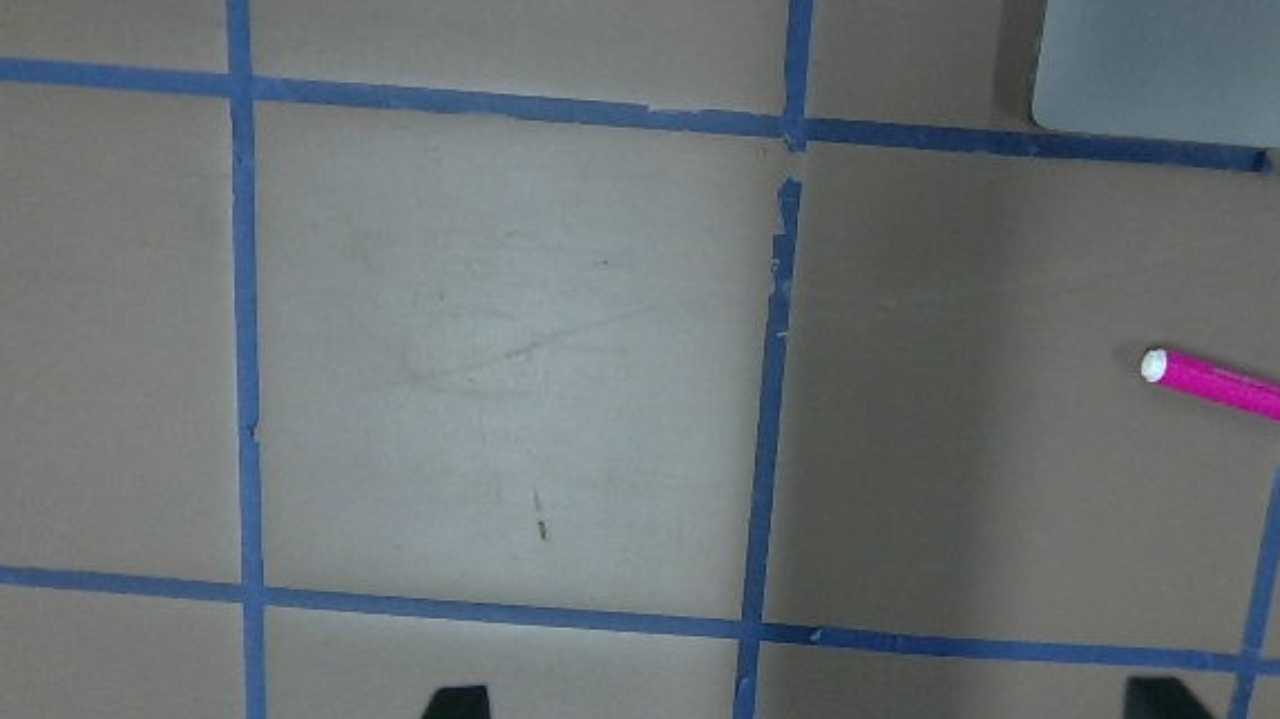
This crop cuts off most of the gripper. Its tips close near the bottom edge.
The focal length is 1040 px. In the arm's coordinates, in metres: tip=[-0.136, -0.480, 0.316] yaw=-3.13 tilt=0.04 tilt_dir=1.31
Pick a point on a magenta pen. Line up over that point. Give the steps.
Magenta pen: at (1173, 371)
Where the gripper would land: (761, 353)
Gap right in the picture ≈ 0.182 m
Gap up in the picture ≈ -0.010 m
Picture right, in the arm's axes = (cos(yaw), sin(yaw)) = (cos(-3.13), sin(-3.13)) = (-1.000, -0.012)
Picture up, in the arm's axes = (-sin(yaw), cos(yaw)) = (0.012, -1.000)
Move = gap right × picture right + gap up × picture up = 0.182 × (-1.000, -0.012) + (-0.010) × (0.012, -1.000) = (-0.182, 0.008) m
Goal = tip + move = (-0.136, -0.480) + (-0.182, 0.008) = (-0.318, -0.472) m
Length of the move = √((-0.182)² + 0.008²) = 0.182 m
Lined up already (within 0.02 m)? 0.182 ≥ 0.02, so no
